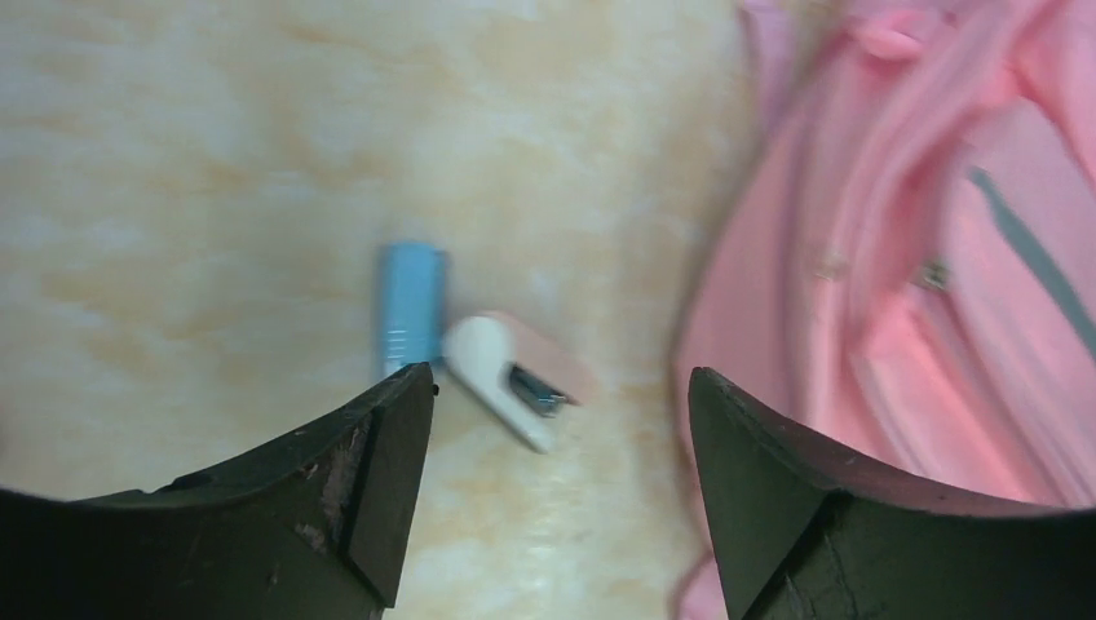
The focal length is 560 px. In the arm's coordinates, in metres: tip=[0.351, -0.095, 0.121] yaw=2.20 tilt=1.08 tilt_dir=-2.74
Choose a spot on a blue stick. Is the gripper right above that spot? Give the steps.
Blue stick: at (411, 304)
Spot straight below the gripper: (480, 388)
Offset right in the picture: about -0.027 m
Offset up in the picture: about 0.033 m
Picture right, in the arm's axes = (cos(yaw), sin(yaw)) = (cos(2.20), sin(2.20)) = (-0.589, 0.808)
Picture up, in the arm's axes = (-sin(yaw), cos(yaw)) = (-0.808, -0.589)
Move = offset right * picture right + offset up * picture up = -0.027 * (-0.589, 0.808) + 0.033 * (-0.808, -0.589) = (-0.011, -0.041) m
New position = tip + move = (0.351, -0.095) + (-0.011, -0.041) = (0.340, -0.136) m
Distance to move = sqrt((-0.011)^2 + (-0.041)^2) = 0.042 m
Lined up (within 0.02 m)? 0.042 >= 0.02, so no
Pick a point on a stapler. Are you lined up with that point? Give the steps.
Stapler: at (517, 381)
Spot straight below the gripper: (480, 388)
Offset right in the picture: about 0.017 m
Offset up in the picture: about 0.003 m
Picture right, in the arm's axes = (cos(yaw), sin(yaw)) = (cos(2.20), sin(2.20)) = (-0.589, 0.808)
Picture up, in the arm's axes = (-sin(yaw), cos(yaw)) = (-0.808, -0.589)
Move = offset right * picture right + offset up * picture up = 0.017 * (-0.589, 0.808) + 0.003 * (-0.808, -0.589) = (-0.012, 0.012) m
New position = tip + move = (0.351, -0.095) + (-0.012, 0.012) = (0.339, -0.083) m
Distance to move = sqrt((-0.012)^2 + 0.012^2) = 0.017 m
Lined up (within 0.02 m)? 0.017 < 0.02, so yes
